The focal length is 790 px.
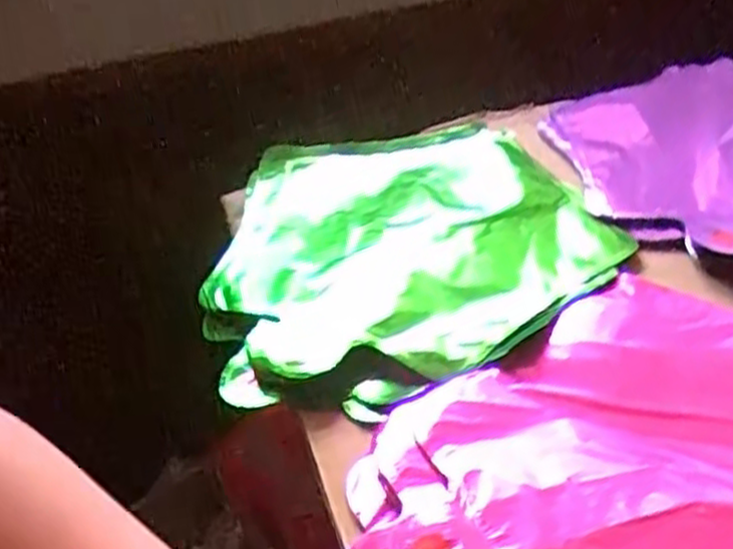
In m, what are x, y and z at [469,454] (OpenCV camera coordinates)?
(0.046, 0.080, 0.347)

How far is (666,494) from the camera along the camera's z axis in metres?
0.324

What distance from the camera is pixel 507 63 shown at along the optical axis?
2.448 feet

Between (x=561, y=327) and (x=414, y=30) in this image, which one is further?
(x=414, y=30)

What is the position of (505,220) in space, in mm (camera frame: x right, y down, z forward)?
(92, -35, 517)

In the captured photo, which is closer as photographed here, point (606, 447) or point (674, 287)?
point (606, 447)

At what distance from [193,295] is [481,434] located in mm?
212

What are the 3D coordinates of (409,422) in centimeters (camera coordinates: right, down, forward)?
(2.1, 7.1, 37.9)

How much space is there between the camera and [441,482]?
13.30 inches

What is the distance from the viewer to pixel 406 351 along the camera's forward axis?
16.24 inches

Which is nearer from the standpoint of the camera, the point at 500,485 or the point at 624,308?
the point at 500,485

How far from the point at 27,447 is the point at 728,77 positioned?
615 mm

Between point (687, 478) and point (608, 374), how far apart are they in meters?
0.066

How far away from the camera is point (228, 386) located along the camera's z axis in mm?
415

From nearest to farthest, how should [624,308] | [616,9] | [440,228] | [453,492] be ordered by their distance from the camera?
[453,492] → [624,308] → [440,228] → [616,9]

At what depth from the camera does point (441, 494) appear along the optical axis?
33.3 centimetres

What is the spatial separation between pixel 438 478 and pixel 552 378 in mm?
85

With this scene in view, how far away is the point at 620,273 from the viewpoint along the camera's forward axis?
454 mm

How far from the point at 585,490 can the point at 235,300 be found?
0.763 feet

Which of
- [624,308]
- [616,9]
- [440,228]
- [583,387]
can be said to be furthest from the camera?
[616,9]

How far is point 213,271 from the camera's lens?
50.3cm

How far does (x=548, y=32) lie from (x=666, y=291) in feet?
1.351

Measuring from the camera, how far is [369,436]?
37.7 centimetres
